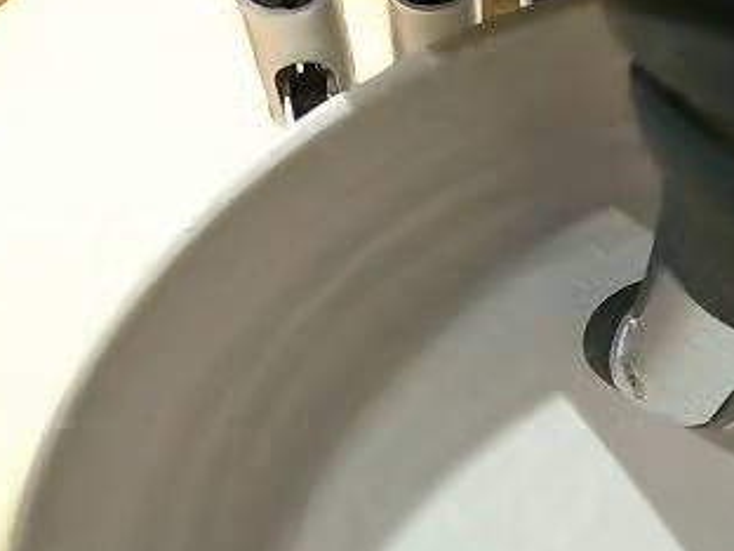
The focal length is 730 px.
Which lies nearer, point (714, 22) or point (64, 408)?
point (714, 22)

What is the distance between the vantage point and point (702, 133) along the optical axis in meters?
0.058

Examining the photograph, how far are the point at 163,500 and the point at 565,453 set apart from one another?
0.061 m

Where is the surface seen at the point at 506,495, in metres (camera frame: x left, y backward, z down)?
(-0.023, -0.117, 0.036)

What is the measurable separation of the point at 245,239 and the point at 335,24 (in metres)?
0.071

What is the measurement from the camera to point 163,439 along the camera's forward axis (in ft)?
0.346

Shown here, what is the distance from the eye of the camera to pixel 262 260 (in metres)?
0.099

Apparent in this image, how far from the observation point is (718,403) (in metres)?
0.094

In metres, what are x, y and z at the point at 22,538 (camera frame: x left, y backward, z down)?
(0.038, -0.089, 0.030)

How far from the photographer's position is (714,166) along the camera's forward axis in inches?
2.25

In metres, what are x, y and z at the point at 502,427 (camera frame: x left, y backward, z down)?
(-0.024, -0.127, 0.027)

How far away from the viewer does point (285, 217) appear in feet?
0.314

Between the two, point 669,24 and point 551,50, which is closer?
point 669,24

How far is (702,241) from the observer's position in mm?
66

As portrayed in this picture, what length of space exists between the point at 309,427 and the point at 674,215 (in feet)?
0.239

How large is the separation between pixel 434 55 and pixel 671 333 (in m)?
0.043

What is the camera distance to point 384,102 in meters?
0.088

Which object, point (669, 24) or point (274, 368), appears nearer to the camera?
point (669, 24)

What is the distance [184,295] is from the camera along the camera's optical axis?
0.094 meters

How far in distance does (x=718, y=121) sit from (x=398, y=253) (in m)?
0.059

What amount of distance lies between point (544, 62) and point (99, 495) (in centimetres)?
7.5
